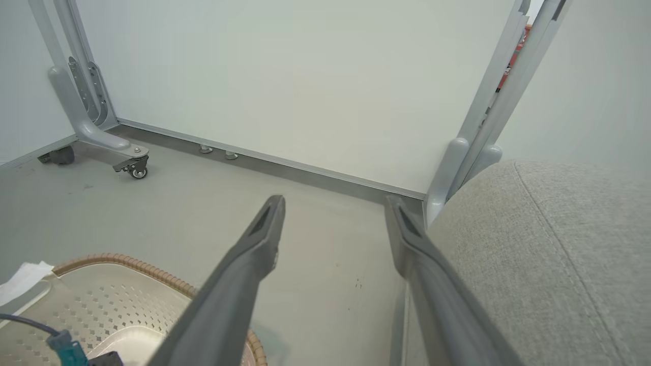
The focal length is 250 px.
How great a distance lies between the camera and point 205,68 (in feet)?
1.871

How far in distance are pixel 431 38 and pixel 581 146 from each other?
1.158 ft

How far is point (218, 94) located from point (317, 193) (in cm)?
35.0

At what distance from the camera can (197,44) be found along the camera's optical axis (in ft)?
1.788

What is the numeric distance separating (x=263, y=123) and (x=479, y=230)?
52.3 cm

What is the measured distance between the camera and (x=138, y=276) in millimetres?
288

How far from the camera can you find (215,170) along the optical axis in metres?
0.706

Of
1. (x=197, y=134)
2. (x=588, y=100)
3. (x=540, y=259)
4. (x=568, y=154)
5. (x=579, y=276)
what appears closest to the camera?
(x=579, y=276)

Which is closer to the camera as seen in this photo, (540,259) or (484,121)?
(540,259)

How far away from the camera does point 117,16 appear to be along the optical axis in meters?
0.549

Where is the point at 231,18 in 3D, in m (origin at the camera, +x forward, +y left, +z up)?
(0.497, 0.191, 0.333)

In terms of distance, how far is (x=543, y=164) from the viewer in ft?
0.769

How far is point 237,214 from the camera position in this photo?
22.58 inches

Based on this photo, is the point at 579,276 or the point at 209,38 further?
the point at 209,38

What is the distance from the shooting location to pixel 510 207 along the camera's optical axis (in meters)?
0.208

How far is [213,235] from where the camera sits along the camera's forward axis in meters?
0.519

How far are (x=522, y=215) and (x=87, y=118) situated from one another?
89.3 cm

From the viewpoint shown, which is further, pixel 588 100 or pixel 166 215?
pixel 166 215

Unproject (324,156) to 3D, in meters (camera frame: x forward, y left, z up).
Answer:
(0.618, 0.001, 0.063)

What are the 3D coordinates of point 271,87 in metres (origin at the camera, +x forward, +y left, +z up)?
(0.556, 0.120, 0.212)

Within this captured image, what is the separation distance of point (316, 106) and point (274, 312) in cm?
41.4

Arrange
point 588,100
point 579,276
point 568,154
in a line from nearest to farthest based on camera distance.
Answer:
1. point 579,276
2. point 588,100
3. point 568,154

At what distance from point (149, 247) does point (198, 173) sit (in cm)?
25.5
